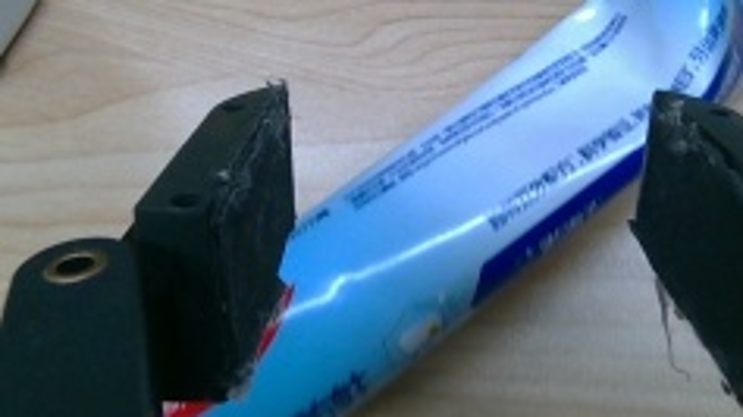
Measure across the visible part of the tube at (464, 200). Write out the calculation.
Physical size: about 3.7 cm
Endpoints: (413, 139), (522, 268)
Apparent size = sqrt((522 - 413)^2 + (268 - 139)^2) = 169 px
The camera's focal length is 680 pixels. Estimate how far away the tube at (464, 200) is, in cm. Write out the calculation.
Depth = focal length * physical size / apparent size = 680 * 3.7 / 169 = 14.9 cm
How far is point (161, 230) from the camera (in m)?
0.071
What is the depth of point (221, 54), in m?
0.200
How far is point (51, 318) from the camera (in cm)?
6.1
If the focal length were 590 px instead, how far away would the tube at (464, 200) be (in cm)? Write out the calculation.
Depth = focal length * physical size / apparent size = 590 * 3.7 / 169 = 12.9 cm
